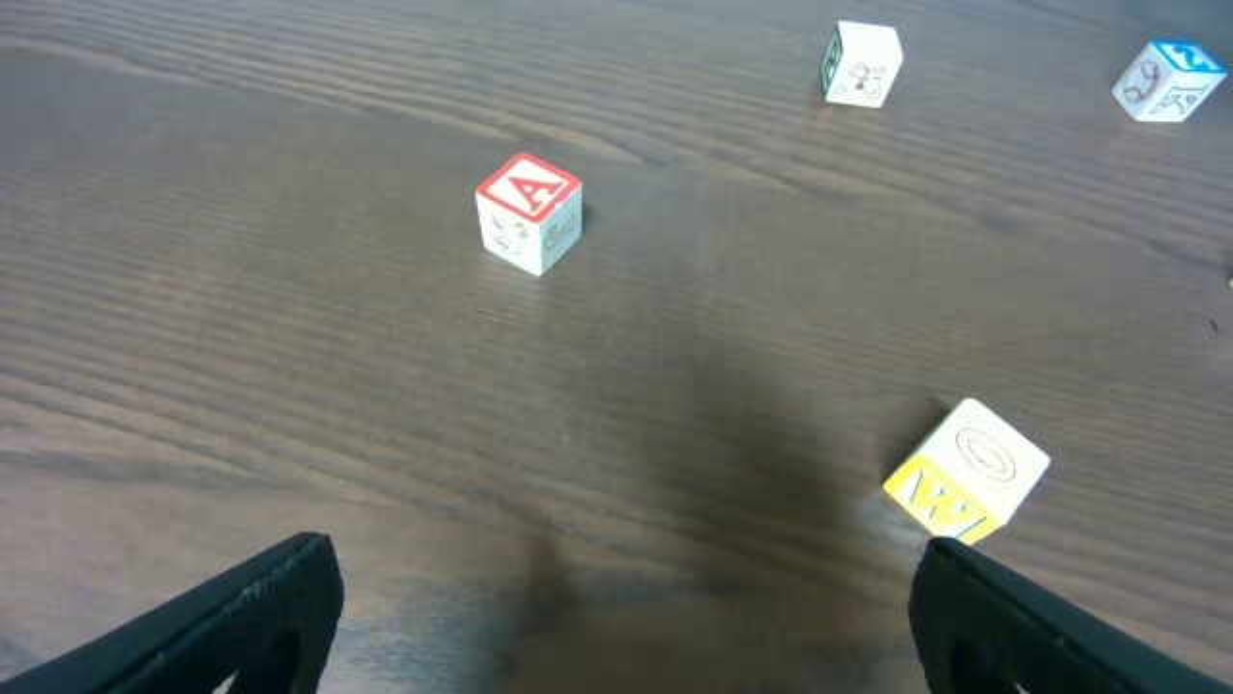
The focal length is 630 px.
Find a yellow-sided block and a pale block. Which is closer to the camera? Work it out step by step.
Yellow-sided block: at (921, 488), depth ≈ 19.4 cm
Pale block: at (1176, 74), depth ≈ 31.9 cm
Depths: 19.4 < 31.9
Closer: yellow-sided block
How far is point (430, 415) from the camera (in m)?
0.21
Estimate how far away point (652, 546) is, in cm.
19.4
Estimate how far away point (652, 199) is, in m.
0.28
